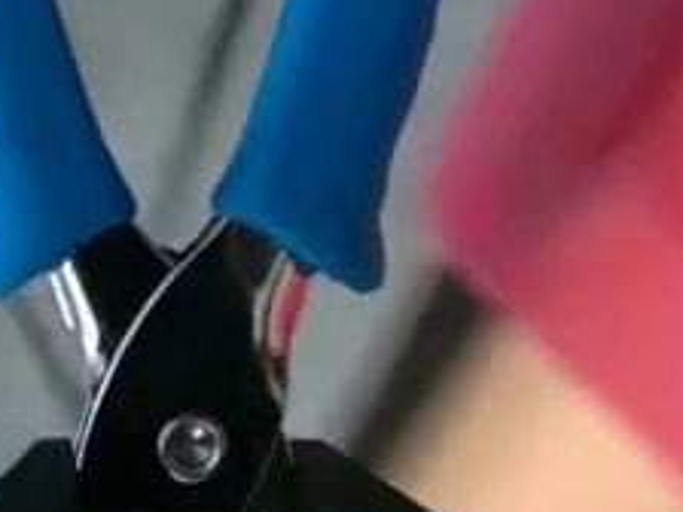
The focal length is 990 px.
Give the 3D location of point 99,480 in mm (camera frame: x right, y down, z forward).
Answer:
(-22, 21, 90)

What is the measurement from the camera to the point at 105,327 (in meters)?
0.090

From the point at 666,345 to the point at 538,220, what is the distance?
40 mm

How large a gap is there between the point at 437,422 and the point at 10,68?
273mm

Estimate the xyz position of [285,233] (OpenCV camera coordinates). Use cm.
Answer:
(-0.5, -0.2, 9.3)

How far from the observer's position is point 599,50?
0.829 feet

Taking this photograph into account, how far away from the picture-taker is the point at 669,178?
0.260 meters

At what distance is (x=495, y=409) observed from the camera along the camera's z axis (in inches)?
12.72

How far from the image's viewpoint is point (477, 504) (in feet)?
1.089

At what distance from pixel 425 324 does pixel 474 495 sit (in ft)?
0.185

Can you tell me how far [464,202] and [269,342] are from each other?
164 millimetres

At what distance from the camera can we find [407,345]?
0.339 m

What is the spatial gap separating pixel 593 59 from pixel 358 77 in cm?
17.2

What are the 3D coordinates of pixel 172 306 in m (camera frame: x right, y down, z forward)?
(-0.016, 0.005, 0.092)

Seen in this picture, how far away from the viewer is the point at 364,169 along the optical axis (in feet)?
0.311

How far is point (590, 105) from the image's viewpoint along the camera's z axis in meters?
0.258

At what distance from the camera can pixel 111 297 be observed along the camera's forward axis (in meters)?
0.090
